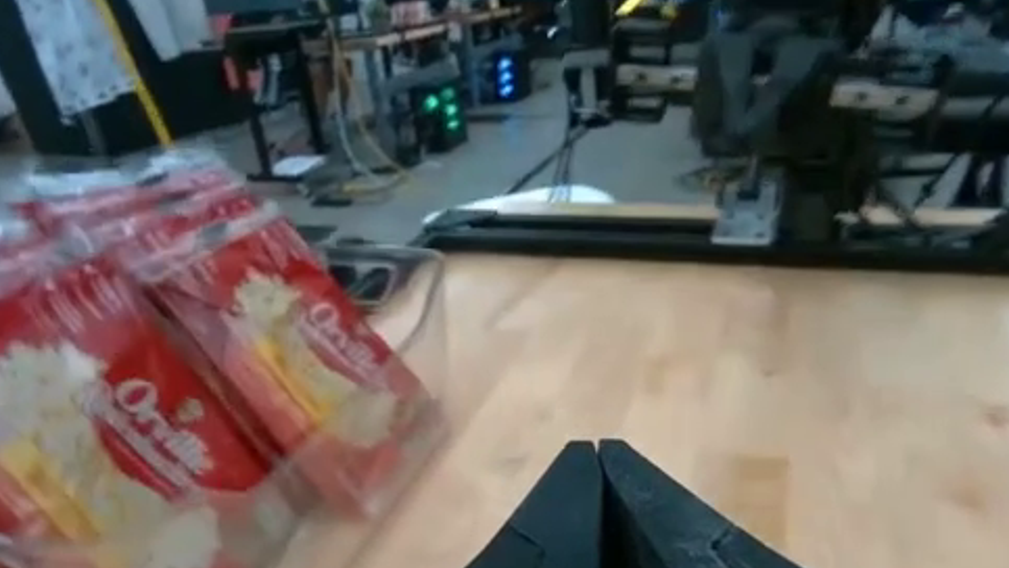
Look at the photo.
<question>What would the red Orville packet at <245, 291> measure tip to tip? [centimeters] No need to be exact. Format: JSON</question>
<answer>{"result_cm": 18}</answer>
